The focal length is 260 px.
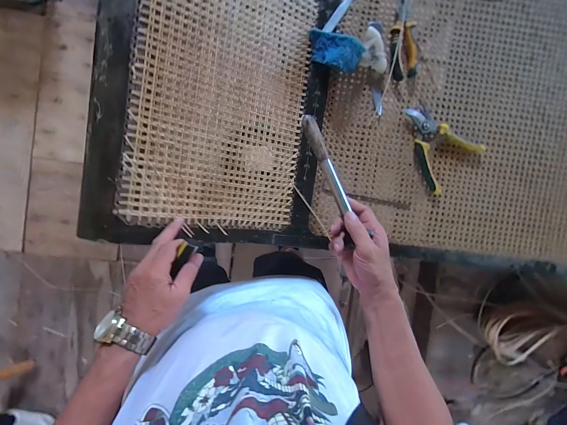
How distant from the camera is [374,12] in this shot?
1.755 ft

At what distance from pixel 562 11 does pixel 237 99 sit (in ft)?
2.417

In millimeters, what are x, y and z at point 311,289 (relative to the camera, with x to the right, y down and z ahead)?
(57, 160, 534)

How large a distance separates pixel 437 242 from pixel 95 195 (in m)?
0.650

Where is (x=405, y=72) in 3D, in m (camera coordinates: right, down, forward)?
(0.254, -0.292, 0.538)

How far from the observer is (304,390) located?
0.230 metres

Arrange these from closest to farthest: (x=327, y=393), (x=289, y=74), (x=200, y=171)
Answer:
(x=327, y=393) → (x=200, y=171) → (x=289, y=74)

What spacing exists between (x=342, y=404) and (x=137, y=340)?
0.825 ft

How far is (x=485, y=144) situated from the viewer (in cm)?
55.8

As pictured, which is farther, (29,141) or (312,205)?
(29,141)

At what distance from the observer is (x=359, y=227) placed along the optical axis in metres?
0.393

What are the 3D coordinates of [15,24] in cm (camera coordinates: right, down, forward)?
(-111.3, -78.0, 107.5)

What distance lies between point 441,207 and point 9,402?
189.9 centimetres

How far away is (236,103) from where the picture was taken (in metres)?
0.463

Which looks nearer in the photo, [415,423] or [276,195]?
[415,423]

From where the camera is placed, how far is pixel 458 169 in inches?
21.93

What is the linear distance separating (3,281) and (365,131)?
158.7 centimetres

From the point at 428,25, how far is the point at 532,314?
0.720 meters

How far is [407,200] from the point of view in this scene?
1.828 feet

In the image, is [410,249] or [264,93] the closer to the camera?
[264,93]

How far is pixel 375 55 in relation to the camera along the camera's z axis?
0.515 meters

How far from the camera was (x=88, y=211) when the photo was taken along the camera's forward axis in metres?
0.401

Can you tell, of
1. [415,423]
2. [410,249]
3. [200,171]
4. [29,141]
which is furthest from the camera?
[29,141]
